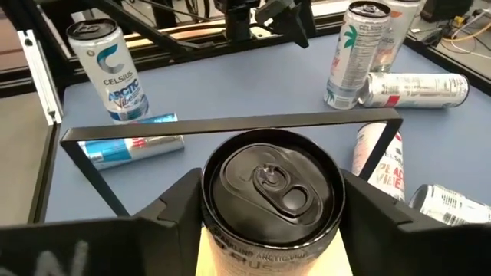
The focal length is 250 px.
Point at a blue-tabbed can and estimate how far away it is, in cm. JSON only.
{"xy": [111, 152], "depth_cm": 31.2}
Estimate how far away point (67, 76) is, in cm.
44.8
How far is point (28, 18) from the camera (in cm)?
37.4
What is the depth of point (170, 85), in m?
0.463
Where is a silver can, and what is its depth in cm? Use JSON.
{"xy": [393, 90], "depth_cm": 38.8}
